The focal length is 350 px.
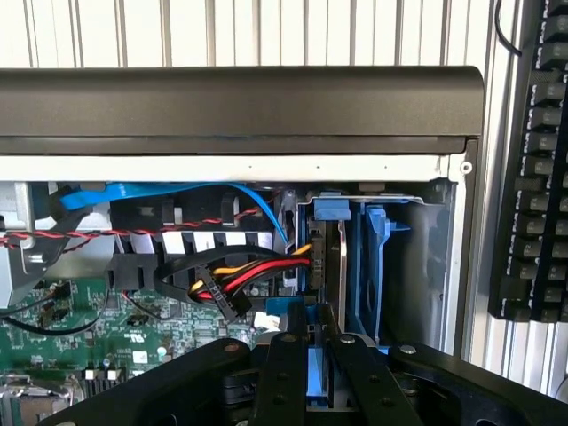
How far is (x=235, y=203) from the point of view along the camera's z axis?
21.2 centimetres

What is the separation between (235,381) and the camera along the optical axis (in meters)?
0.09

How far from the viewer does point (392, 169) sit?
14.6 cm

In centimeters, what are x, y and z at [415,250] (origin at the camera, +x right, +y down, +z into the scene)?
(7.7, 2.0, 20.3)

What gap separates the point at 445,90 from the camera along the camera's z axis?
0.466 ft

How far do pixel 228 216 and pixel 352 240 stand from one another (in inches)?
2.98

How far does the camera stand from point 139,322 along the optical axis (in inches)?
12.40

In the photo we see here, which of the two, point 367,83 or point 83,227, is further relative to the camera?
point 83,227

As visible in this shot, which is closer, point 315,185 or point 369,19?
point 315,185

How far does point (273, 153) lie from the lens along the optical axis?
0.481 feet

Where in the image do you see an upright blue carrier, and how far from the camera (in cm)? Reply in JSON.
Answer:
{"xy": [373, 265], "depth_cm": 19.9}

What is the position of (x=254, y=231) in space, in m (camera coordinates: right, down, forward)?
(-0.019, 0.009, 0.220)

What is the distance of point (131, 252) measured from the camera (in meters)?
0.23

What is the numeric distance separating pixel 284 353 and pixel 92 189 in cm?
11.8

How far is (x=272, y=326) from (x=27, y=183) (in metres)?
0.17

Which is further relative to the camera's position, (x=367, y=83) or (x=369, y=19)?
(x=369, y=19)

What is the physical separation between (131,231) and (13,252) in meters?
0.09

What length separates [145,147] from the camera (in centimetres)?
14.7
